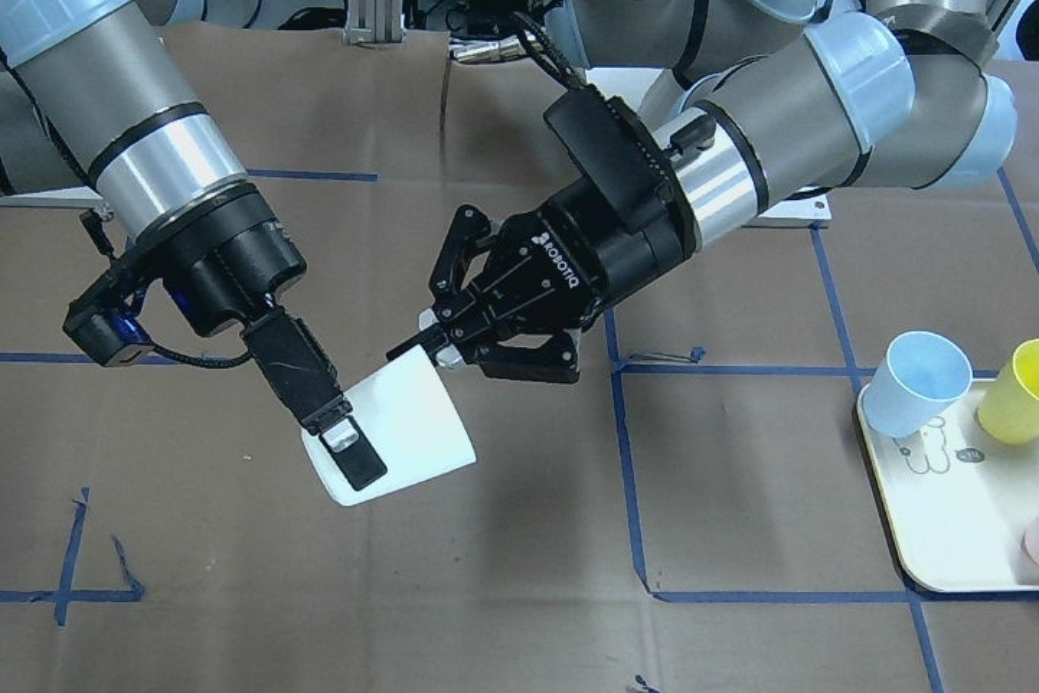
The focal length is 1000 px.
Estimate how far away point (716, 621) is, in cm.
85.5
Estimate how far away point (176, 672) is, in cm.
81.4
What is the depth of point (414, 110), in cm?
114.2
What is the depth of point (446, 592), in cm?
85.6
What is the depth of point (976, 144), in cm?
66.7
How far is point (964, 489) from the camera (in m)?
0.931
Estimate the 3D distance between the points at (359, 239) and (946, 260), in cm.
62.7
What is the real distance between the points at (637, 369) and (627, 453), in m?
0.096
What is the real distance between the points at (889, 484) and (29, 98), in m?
0.772
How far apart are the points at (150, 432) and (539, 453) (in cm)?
35.9
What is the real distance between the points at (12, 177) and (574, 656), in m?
0.552
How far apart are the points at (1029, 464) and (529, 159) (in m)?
0.588
